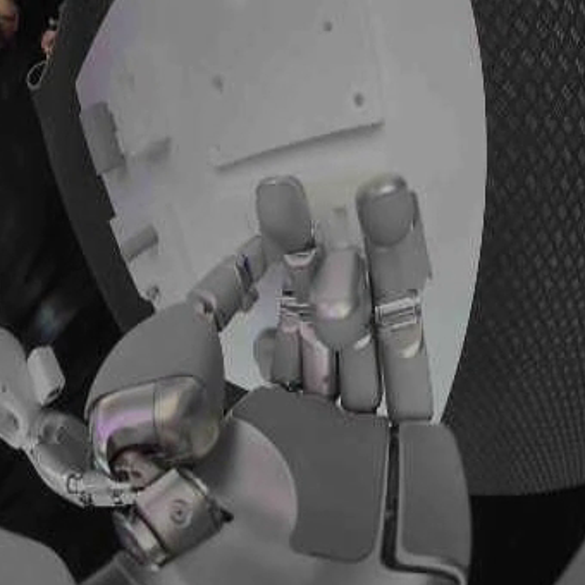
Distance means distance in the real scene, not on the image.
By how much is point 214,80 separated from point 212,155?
4.0cm

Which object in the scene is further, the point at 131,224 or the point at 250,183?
the point at 131,224

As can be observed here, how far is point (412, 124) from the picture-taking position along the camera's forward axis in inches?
3.60

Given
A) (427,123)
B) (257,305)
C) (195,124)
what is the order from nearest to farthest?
(427,123)
(195,124)
(257,305)

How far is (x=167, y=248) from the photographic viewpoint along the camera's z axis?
0.207m

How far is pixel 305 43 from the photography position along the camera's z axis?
0.278 feet

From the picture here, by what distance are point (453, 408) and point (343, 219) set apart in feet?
0.550

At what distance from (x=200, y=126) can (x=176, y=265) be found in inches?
4.78

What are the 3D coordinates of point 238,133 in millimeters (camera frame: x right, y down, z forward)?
(-31, -74, 122)

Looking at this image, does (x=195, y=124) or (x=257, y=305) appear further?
(x=257, y=305)

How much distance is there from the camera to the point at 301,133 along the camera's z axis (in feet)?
0.353

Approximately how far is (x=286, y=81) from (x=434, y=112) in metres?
0.073

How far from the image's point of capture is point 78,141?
0.761ft

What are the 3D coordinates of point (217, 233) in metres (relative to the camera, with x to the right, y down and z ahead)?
(-0.060, -0.038, 0.179)

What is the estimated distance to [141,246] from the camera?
19.0cm

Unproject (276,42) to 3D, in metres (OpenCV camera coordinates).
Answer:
(-0.006, -0.098, 0.089)

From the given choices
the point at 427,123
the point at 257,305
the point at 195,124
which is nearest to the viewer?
the point at 427,123

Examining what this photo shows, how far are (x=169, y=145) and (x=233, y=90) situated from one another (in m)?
0.080

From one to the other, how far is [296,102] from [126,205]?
0.797ft

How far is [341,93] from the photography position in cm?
9.1

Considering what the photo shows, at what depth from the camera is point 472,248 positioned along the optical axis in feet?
0.347

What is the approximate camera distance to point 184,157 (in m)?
0.156

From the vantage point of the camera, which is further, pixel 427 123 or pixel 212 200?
pixel 212 200
